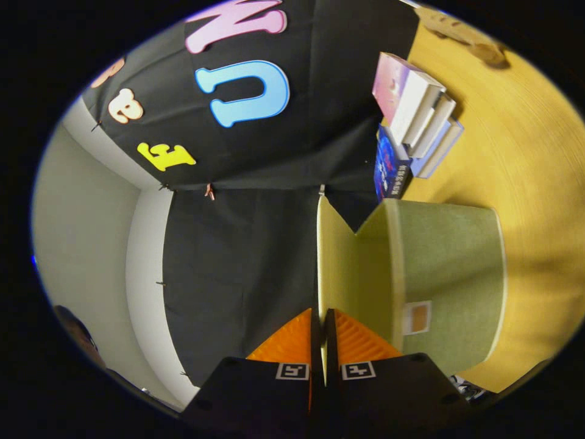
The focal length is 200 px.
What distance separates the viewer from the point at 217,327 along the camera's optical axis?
0.93 meters

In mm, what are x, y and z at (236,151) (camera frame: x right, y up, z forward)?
(-279, 372, 892)

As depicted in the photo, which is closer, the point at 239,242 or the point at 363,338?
the point at 363,338

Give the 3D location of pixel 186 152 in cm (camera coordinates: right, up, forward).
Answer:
(-56.3, 39.5, 87.7)

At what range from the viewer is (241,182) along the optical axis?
116.2 centimetres

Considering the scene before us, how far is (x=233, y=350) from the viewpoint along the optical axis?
0.87 metres

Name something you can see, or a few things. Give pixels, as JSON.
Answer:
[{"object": "yellow wooden table", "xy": [538, 183]}, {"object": "pale wall", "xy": [88, 243]}, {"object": "storage box lid", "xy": [344, 267]}]

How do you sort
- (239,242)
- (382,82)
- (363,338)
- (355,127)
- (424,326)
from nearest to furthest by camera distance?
1. (363,338)
2. (424,326)
3. (382,82)
4. (355,127)
5. (239,242)

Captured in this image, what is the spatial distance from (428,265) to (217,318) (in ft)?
3.75

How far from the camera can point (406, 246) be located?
150 millimetres

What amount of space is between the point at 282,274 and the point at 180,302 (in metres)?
0.74

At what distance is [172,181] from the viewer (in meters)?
1.19

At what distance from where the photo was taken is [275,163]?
39.47 inches

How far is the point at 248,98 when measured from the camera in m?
0.56

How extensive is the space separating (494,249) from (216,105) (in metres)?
0.86

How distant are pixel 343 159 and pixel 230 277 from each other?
2.978 ft

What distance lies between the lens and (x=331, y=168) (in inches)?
37.84

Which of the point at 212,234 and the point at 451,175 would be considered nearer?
the point at 451,175
